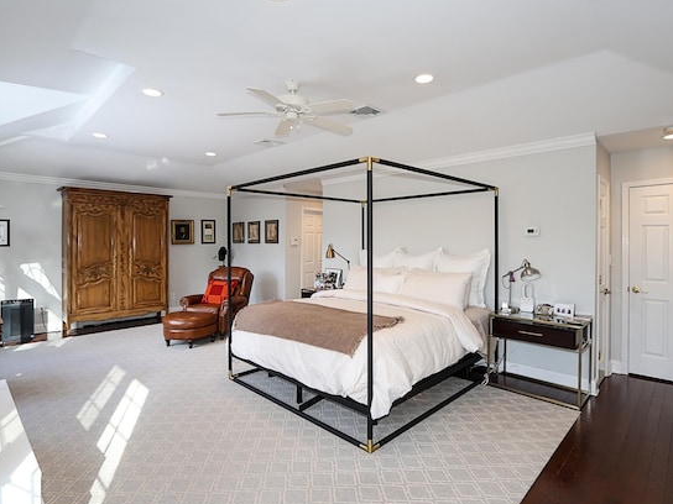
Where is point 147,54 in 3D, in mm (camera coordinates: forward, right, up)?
(2556, -1242, 1304)

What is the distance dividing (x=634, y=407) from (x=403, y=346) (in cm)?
229

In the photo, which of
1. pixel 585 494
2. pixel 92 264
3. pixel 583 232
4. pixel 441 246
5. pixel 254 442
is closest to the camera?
pixel 585 494

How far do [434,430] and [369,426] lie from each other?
652 mm

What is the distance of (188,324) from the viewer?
5.23m

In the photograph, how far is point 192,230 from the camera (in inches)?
313

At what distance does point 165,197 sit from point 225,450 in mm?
5361

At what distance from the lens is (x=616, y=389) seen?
3674 mm

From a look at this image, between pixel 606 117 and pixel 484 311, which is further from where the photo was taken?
pixel 484 311

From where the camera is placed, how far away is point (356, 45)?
237cm

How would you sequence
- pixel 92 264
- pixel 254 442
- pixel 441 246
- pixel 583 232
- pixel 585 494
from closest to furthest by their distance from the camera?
pixel 585 494, pixel 254 442, pixel 583 232, pixel 441 246, pixel 92 264

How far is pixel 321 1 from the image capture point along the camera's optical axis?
1.95 meters

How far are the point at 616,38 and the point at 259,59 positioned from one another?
2234 mm

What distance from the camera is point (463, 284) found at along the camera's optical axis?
3.85 metres

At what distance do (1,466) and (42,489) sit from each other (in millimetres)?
819

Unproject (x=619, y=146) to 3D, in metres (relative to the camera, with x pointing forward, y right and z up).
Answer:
(3.81, 2.94, 1.10)

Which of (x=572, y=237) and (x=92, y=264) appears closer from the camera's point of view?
(x=572, y=237)

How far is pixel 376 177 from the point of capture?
5.48 meters

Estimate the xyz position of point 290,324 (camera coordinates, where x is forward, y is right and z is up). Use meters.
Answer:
(3.34, -0.40, -0.63)

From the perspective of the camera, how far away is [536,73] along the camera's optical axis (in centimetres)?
274

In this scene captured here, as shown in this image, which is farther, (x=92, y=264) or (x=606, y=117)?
(x=92, y=264)

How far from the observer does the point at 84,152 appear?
210 inches

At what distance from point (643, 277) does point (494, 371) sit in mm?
1908
